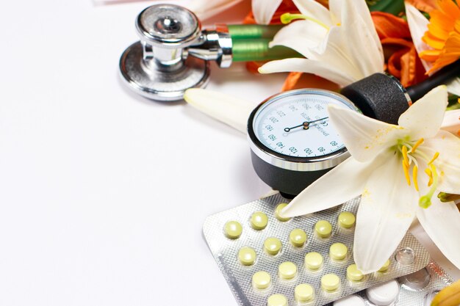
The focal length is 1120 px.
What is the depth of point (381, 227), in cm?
54.6
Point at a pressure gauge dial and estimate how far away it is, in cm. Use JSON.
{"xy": [296, 139], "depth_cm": 58.7}
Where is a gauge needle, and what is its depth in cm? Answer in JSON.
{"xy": [304, 125], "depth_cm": 59.2}
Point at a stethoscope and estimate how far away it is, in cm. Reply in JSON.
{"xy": [187, 51], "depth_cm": 68.1}
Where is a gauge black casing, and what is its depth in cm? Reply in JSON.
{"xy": [289, 164], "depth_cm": 57.0}
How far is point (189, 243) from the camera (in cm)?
58.6
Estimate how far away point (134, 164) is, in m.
0.63
